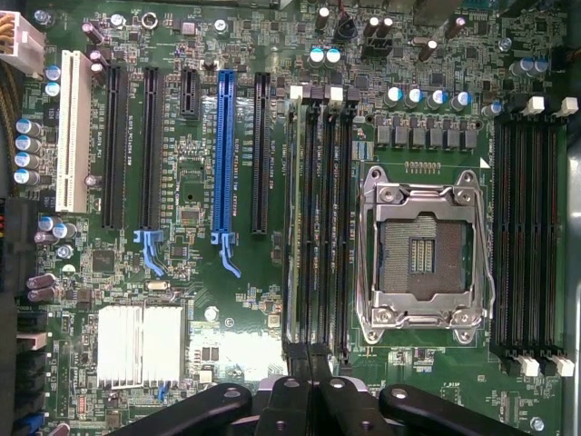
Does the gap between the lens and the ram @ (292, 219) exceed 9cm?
Yes
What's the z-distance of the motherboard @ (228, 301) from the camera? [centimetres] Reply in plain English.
The motherboard @ (228, 301) sits 20.4cm from the camera.
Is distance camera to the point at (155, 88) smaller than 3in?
No
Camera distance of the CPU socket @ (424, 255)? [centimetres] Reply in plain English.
The distance between the lens and the CPU socket @ (424, 255) is 20.8cm.
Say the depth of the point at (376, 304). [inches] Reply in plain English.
In camera coordinates, the point at (376, 304) has a depth of 8.0in.
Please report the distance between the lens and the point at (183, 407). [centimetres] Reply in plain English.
Looking through the camera, the point at (183, 407) is about 8.5cm away.
